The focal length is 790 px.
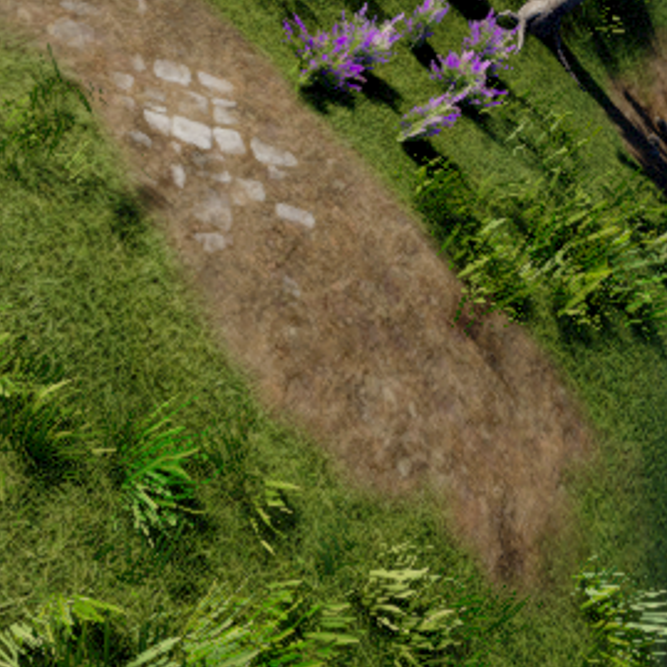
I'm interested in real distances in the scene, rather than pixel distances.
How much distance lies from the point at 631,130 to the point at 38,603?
9.60 meters

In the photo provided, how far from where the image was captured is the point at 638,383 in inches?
316

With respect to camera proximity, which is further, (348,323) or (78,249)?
(348,323)

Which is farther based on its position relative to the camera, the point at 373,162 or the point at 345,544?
the point at 373,162

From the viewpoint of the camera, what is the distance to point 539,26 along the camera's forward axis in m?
10.1

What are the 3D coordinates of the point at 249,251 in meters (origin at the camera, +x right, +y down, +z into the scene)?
(-0.62, -0.61, 5.68)

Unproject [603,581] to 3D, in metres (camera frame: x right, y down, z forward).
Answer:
(1.90, 1.69, 6.50)

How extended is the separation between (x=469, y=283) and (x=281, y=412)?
236 centimetres

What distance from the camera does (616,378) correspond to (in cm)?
776

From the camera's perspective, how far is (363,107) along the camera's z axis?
7.25 metres

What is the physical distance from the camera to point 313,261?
5996 millimetres

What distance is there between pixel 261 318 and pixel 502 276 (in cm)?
242

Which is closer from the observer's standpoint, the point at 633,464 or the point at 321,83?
the point at 321,83

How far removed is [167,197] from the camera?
216 inches

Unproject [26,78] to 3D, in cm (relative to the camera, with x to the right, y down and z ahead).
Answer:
(-228, -189, 543)

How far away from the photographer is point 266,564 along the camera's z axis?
16.5ft

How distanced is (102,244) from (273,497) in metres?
1.93

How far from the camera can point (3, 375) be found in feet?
14.1

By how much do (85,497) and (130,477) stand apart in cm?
27

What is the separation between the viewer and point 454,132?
8009 millimetres

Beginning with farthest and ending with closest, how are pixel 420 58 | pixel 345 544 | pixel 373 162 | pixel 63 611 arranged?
pixel 420 58
pixel 373 162
pixel 345 544
pixel 63 611

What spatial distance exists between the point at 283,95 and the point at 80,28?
1.85 metres

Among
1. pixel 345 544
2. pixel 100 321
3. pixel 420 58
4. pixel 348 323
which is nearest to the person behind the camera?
pixel 100 321
